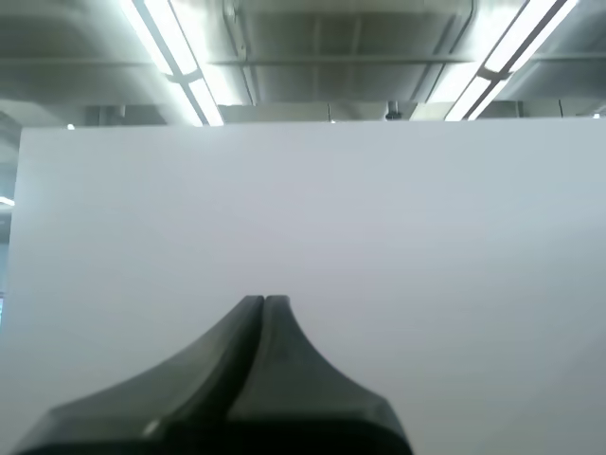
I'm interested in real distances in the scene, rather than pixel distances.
Quick check: how far is point (494,381) from point (471,63)? Roughly is fine.
Answer: 2.3 m
How much distance lies between point (23,344) and point (211,52), point to point? Roughly is fine.
Answer: 2.1 m
Report the depth value at point (211,52). Roughly is fine.
Answer: 2.2 m
